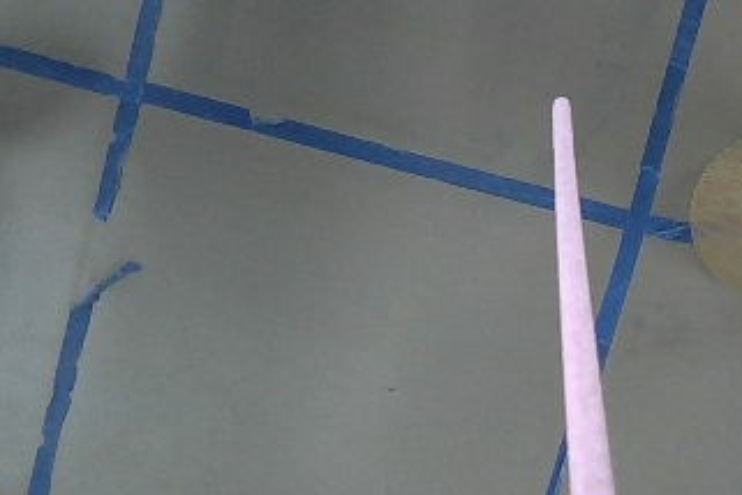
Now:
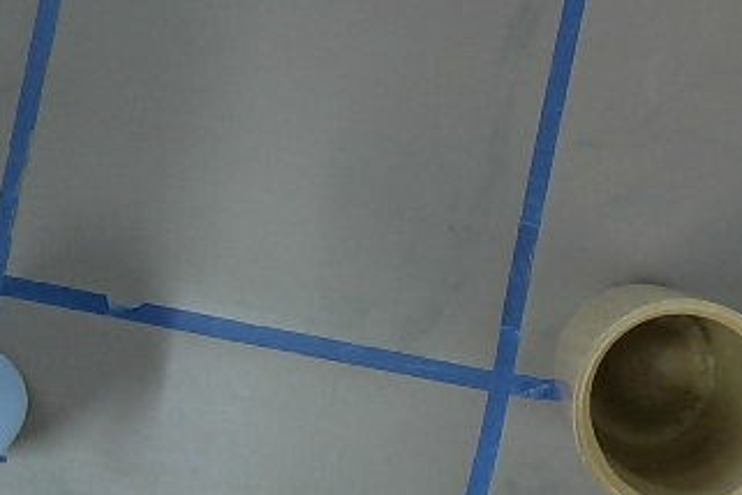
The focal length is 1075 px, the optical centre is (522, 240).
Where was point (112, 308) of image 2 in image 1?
[254, 123]
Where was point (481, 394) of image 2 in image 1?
[616, 232]
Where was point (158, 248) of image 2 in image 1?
[303, 65]
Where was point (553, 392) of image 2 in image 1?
[686, 234]
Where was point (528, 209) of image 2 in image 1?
[677, 50]
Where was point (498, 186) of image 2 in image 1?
[649, 24]
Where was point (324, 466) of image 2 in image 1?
[458, 292]
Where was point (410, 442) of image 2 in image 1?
[543, 275]
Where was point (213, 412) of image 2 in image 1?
[351, 233]
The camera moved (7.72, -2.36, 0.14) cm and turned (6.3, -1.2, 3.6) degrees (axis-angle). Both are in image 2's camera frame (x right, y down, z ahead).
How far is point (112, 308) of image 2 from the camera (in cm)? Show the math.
Match in image 1: (254, 123)
Lens distortion: small
With the camera's turn undone = (254, 123) rotated by (-6.3, 1.2, -3.6) degrees = (276, 258)
Disparity in x = 276 − 112 = 164 px
Pixels from centre = 276 − 522 = -246 px
Depth = (focal length × move right − pixels from centre × move ahead) / disparity = (1075 × 7.72 − (-246) × 0.14) / 164 = (8299 − (-34.44)) / 164 = 8333.44 / 164 = 50.8 cm
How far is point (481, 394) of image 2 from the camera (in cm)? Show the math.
Match in image 1: (616, 232)
Lens distortion: small
With the camera's turn undone = (616, 232) rotated by (-6.3, 1.2, -3.6) degrees = (642, 344)
Disparity in x = 642 − 481 = 161 px
Pixels from centre = 642 − 522 = 120 px
Depth = (focal length × move right − pixels from centre × move ahead) / disparity = (1075 × 7.72 − 120 × 0.14) / 161 = (8299 − 16.8) / 161 = 8282.2 / 161 = 51.4 cm
